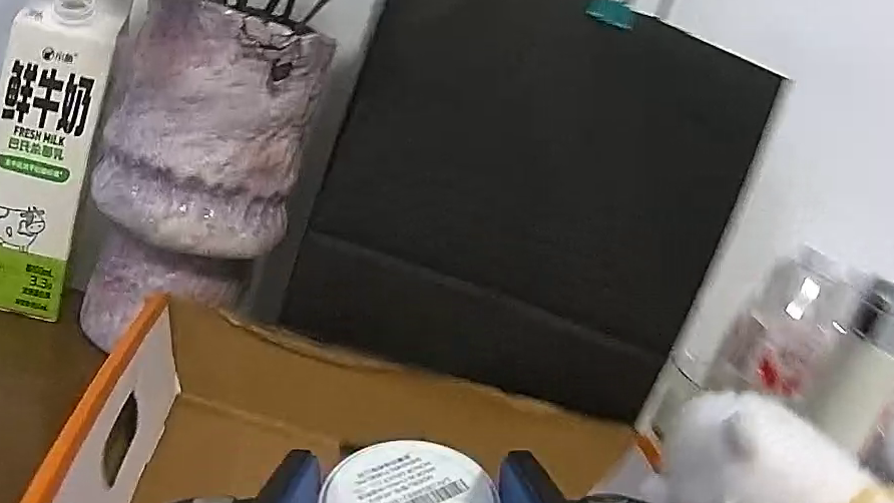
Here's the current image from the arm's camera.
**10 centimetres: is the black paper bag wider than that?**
Yes.

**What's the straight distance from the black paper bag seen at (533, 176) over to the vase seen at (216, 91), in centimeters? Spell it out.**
Twenty centimetres.

